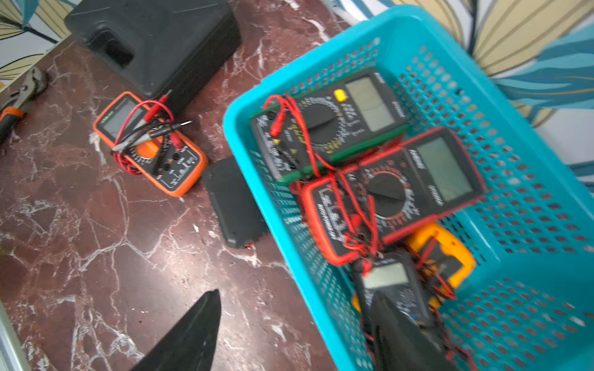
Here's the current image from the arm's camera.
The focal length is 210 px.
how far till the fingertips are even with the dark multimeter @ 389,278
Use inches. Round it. 4 inches
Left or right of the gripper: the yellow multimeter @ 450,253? right
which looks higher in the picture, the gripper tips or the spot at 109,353 the gripper tips
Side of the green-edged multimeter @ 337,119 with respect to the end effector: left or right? right
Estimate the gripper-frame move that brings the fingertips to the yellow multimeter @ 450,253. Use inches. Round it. 7 inches to the right, then 3 inches down, then 5 inches forward
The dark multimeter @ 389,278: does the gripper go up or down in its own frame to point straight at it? down
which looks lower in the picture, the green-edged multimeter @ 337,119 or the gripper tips the gripper tips
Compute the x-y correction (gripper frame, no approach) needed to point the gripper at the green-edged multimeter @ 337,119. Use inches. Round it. 2 inches to the right, then 2 inches up
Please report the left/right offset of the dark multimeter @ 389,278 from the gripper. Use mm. 100 millimeters to the right
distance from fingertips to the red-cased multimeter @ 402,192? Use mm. 175 millimeters
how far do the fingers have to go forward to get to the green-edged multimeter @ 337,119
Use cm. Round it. 17 centimeters
